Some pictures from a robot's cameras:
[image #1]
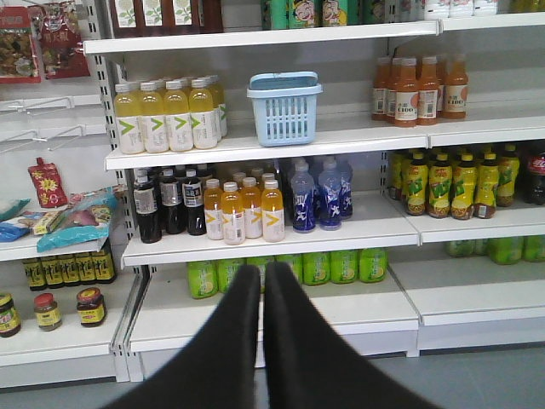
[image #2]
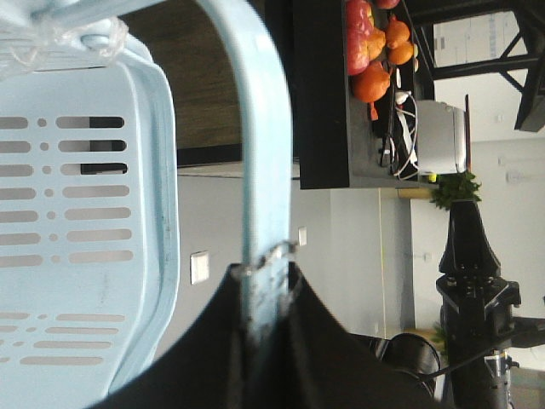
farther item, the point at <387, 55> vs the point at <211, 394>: point at <387, 55>
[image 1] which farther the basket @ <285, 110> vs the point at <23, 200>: point at <23, 200>
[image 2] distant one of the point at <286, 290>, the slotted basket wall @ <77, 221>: slotted basket wall @ <77, 221>
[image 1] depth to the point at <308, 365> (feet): 0.2
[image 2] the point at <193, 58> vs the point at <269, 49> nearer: point at <269, 49>
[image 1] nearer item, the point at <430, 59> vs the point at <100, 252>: point at <430, 59>
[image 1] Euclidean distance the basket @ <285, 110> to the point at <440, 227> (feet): 2.0
